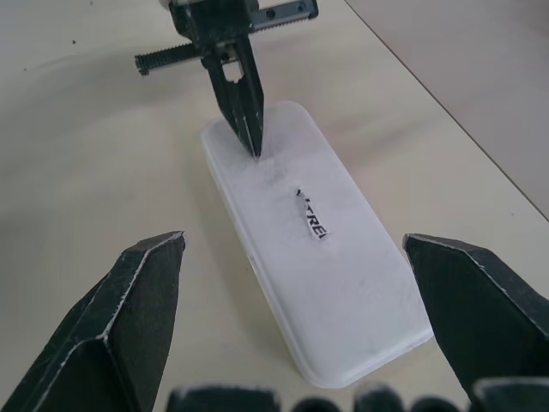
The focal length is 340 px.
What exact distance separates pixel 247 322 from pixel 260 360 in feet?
0.074

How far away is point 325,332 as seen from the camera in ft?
0.608

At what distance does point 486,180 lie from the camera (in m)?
0.261

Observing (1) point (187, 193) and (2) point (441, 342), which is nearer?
(2) point (441, 342)

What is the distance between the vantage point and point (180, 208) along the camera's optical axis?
0.244m

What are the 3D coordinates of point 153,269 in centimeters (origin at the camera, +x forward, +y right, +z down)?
(7.5, -2.7, 1.4)

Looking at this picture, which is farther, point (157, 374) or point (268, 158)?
point (268, 158)

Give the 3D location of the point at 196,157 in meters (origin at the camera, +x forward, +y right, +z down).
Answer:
(0.264, -0.060, -0.039)

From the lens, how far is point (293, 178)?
23.0 centimetres

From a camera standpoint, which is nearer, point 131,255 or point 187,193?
point 131,255

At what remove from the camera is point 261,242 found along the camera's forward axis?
0.209m

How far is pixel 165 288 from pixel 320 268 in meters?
0.131

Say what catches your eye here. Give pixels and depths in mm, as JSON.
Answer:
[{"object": "case", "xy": [316, 249], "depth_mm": 205}]

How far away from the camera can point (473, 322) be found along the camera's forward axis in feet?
0.232

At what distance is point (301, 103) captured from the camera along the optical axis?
0.934 ft

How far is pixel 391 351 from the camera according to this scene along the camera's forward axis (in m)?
0.180

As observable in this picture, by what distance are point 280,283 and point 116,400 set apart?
0.141 meters
